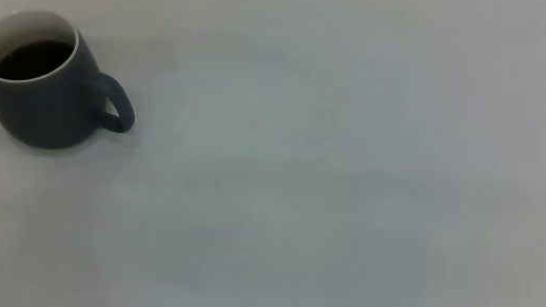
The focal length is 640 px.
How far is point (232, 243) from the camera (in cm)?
52.1
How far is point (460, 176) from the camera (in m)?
0.554
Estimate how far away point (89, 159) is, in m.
0.561
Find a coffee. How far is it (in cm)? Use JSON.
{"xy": [33, 60], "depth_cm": 54.5}
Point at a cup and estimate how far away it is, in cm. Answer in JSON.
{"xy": [50, 110], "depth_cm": 52.2}
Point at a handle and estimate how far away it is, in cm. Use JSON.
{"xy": [99, 81], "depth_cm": 52.4}
